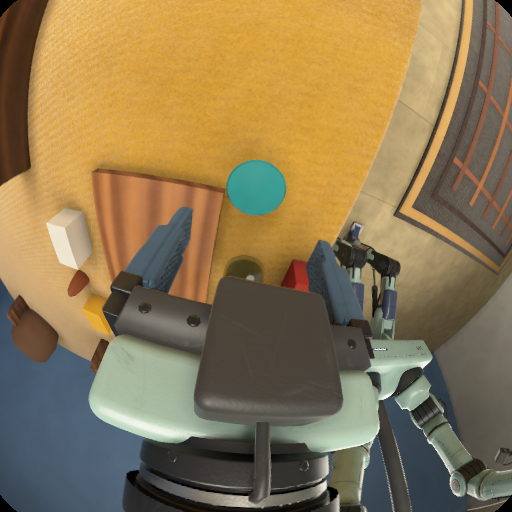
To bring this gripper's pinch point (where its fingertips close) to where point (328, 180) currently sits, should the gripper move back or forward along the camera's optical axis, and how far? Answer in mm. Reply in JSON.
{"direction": "forward", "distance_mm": 108}

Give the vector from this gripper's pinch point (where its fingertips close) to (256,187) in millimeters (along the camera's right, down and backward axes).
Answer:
(2, -60, -59)

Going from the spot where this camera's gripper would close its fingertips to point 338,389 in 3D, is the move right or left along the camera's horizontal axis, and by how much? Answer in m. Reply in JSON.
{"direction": "right", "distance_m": 0.020}

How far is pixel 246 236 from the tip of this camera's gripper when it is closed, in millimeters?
172

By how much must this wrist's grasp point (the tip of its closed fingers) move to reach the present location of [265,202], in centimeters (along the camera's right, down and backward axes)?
(1.2, -4.6, -7.1)

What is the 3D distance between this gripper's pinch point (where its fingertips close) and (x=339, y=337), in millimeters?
101

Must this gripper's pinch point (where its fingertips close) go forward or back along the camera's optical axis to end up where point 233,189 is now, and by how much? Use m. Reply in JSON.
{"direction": "forward", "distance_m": 0.063}

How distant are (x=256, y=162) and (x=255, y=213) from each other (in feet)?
0.195

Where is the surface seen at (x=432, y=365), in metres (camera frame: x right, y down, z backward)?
(2.752, 1.707, -2.155)

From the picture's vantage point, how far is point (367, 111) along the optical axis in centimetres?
20.0

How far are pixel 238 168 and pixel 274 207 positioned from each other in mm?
59

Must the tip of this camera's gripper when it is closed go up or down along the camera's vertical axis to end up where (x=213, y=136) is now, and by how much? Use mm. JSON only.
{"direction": "up", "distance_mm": 139}

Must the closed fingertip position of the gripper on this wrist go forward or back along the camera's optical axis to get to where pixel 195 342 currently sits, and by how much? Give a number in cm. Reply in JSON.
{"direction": "back", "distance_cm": 9.8}

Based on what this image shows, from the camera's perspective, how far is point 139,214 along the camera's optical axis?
28.7cm

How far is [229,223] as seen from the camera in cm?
31.5

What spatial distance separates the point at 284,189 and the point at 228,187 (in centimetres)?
6.1

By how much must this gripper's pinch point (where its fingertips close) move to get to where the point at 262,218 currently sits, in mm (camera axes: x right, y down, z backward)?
(11, -42, -150)

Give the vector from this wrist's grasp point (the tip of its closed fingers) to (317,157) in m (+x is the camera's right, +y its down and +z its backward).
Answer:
(0.082, -0.116, -0.089)

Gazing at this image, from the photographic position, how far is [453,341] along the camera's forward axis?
6.807 ft

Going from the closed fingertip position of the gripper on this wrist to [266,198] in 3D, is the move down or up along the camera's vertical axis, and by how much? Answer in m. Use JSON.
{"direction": "up", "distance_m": 0.050}
